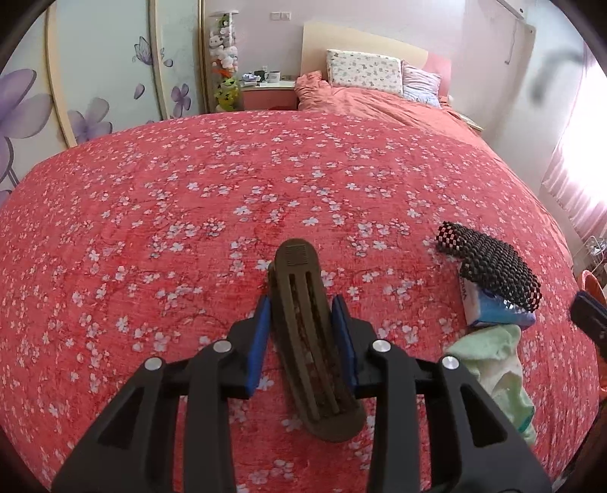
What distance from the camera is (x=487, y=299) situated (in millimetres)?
118

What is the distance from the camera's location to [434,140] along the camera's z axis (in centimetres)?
32.9

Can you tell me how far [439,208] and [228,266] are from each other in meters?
0.20

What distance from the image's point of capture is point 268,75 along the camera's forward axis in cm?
153.9

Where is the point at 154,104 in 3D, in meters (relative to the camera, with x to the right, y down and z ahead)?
(-0.872, -0.847, 0.965)

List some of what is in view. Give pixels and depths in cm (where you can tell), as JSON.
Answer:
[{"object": "blue tissue pack", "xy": [493, 314], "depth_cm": 11.2}, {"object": "black mesh mat", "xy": [493, 265]}, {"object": "pale green cloth", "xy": [489, 364]}, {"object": "pink curtain", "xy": [576, 189]}, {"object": "bedspread", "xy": [189, 212], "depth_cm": 17.3}]

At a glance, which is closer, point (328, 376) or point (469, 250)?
point (328, 376)

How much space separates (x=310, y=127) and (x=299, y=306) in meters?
0.27

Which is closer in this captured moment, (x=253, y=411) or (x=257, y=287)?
(x=253, y=411)

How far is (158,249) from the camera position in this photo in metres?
0.15

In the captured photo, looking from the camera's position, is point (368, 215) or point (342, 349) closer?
point (342, 349)

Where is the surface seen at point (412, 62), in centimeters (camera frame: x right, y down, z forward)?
(99.0, -167.6, 142.0)

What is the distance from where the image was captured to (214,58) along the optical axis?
4.325 ft

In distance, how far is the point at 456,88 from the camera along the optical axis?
163.2 centimetres

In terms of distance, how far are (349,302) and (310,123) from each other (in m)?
0.27

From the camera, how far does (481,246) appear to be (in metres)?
0.14

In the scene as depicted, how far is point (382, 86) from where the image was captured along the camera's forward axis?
4.857ft

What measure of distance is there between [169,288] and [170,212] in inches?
2.87
